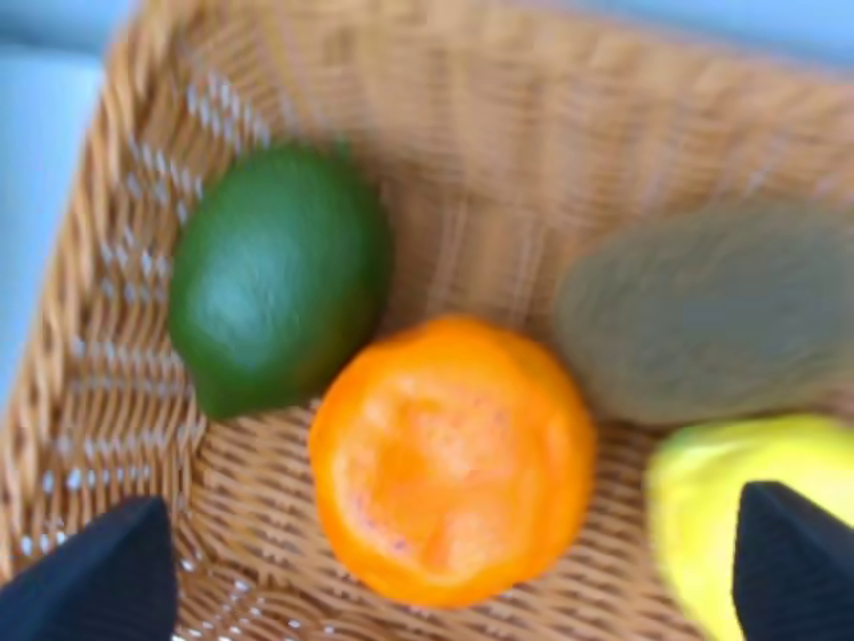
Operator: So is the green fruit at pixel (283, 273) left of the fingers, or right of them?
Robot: Left
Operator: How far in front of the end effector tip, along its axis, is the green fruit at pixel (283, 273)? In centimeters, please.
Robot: 11.4 cm
